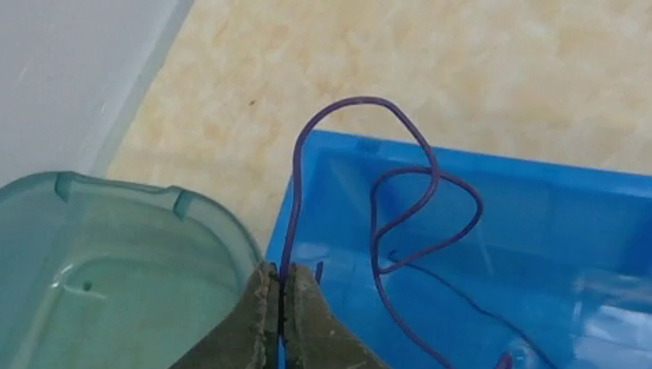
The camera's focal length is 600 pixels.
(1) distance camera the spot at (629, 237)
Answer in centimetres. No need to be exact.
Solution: about 30 centimetres
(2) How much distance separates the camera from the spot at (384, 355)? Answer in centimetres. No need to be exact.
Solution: about 9 centimetres
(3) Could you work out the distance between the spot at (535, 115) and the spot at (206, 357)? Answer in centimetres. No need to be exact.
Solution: about 37 centimetres
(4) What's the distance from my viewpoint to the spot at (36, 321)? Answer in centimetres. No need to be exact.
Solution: about 45 centimetres
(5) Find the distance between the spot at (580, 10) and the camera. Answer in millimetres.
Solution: about 431 millimetres
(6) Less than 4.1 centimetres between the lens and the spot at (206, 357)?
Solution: no
